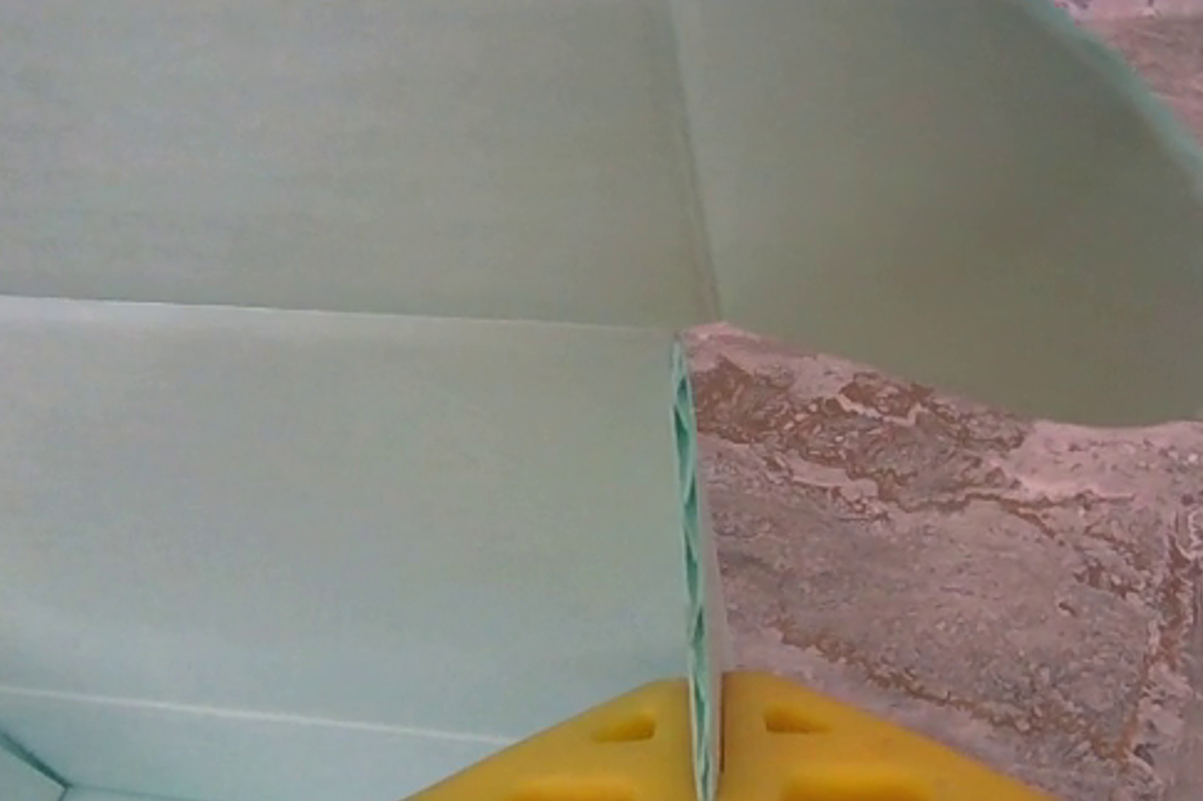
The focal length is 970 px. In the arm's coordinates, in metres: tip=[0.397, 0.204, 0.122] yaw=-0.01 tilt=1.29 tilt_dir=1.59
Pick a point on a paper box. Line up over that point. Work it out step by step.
Paper box: pixel (353, 130)
Where the gripper would land: (711, 732)
Gap right in the image ≈ -0.015 m
Gap up in the image ≈ 0.010 m
Image right, in the arm's axes = (cos(yaw), sin(yaw)) = (cos(-0.01), sin(-0.01)) = (1.000, -0.010)
Image up, in the arm's axes = (-sin(yaw), cos(yaw)) = (0.010, 1.000)
Move = gap right × image right + gap up × image up = -0.015 × (1.000, -0.010) + 0.010 × (0.010, 1.000) = (-0.015, 0.010) m
Goal = tip + move = (0.397, 0.204) + (-0.015, 0.010) = (0.382, 0.214) m
Distance to move = √((-0.015)² + 0.010²) = 0.018 m
Lined up before the move (within 0.02 m)? 0.018 < 0.02, so yes
